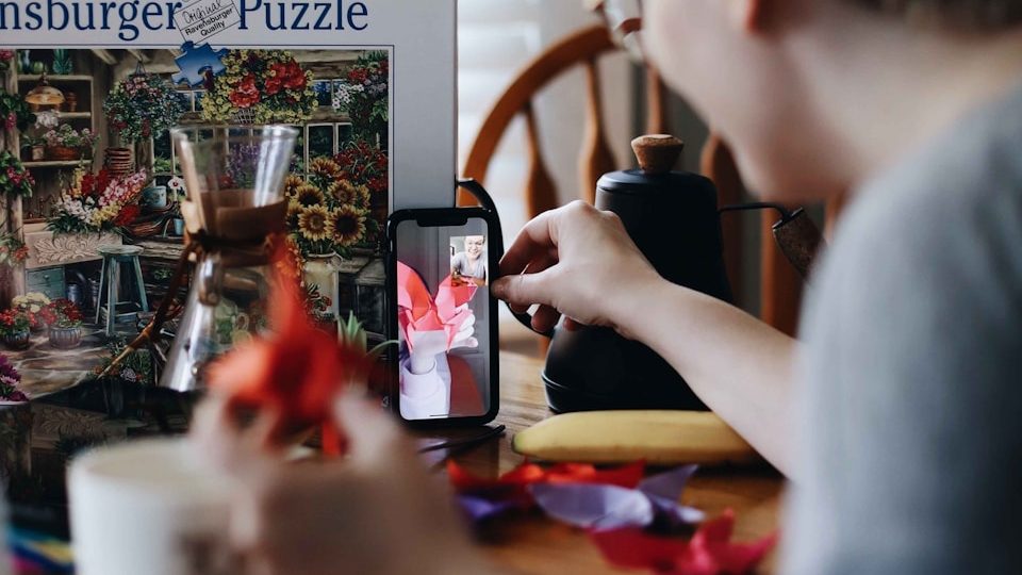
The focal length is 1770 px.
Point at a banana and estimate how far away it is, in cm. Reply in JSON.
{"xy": [635, 438], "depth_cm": 119.2}
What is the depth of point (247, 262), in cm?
118.6
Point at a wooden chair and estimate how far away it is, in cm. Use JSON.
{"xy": [603, 160], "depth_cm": 206.4}
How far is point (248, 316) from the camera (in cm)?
118.7
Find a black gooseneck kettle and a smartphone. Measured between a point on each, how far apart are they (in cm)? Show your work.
Black gooseneck kettle: at (677, 257), depth: about 131.6 cm
Smartphone: at (444, 316), depth: about 129.8 cm
Gap across the image: about 17.8 cm
Depth gap = 131.6 - 129.8 = 1.8 cm
Total distance = sqrt(gap across the image^2 + depth gap^2) = sqrt(17.8^2 + 1.8^2) = 17.9 cm
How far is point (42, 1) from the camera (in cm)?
129.1
